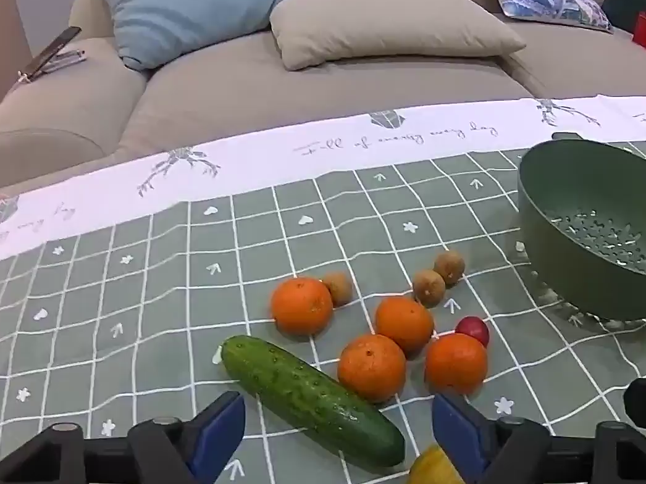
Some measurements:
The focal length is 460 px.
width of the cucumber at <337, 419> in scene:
0.04 meters
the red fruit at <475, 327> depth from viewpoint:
0.33 meters
